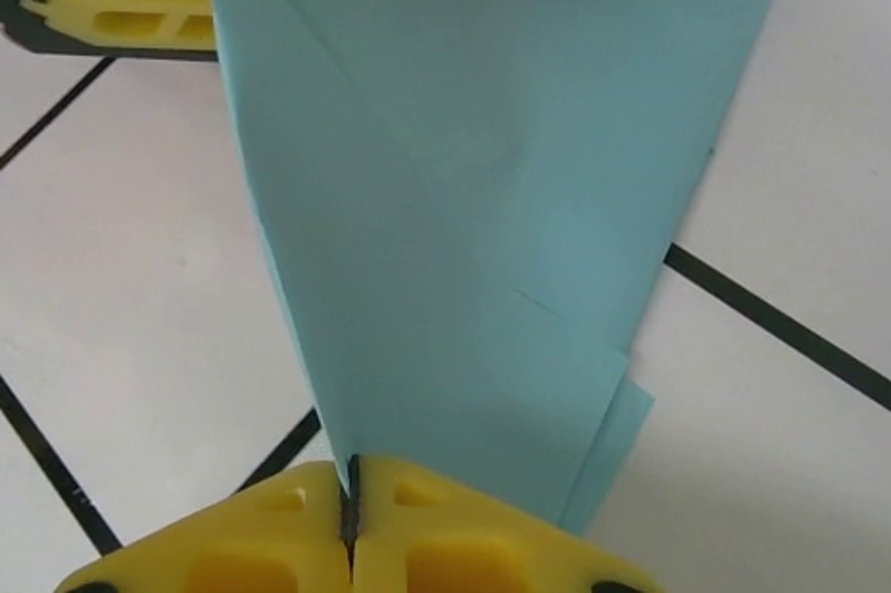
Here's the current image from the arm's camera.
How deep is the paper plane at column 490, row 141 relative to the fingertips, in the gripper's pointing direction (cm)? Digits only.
5.6

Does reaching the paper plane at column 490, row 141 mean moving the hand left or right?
right

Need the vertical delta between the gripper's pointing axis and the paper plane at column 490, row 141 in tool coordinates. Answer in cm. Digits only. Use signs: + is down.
-2.7

